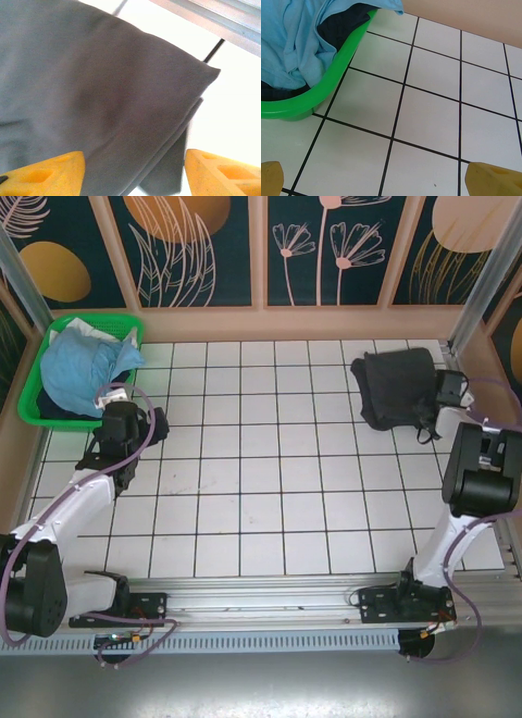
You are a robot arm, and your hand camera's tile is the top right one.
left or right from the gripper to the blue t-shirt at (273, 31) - Left
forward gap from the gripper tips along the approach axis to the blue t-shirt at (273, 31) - 19.5 cm
